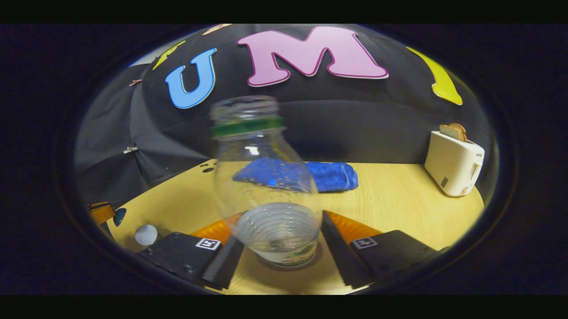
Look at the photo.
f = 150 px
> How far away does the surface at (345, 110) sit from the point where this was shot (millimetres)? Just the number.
314
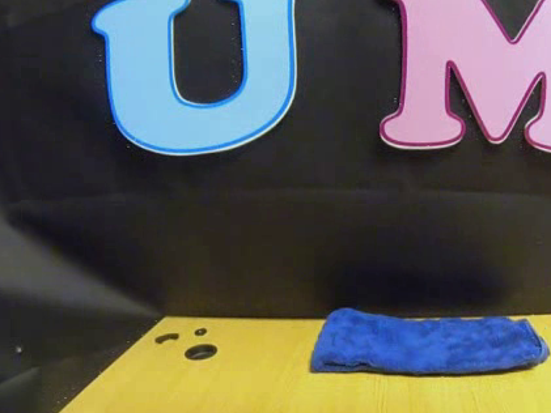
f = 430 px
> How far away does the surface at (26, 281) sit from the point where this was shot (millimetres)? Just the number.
721
